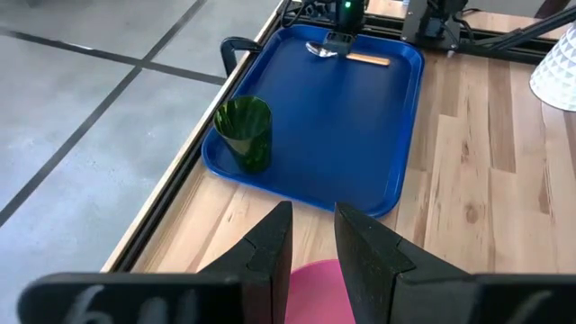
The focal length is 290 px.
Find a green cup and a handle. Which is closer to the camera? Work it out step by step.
Green cup: pixel (243, 116), depth ≈ 48.1 cm
Handle: pixel (232, 44), depth ≈ 67.0 cm
Depths: 48.1 < 67.0
Closer: green cup
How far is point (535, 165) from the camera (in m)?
0.503
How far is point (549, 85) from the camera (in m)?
0.561
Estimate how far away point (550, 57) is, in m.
0.554
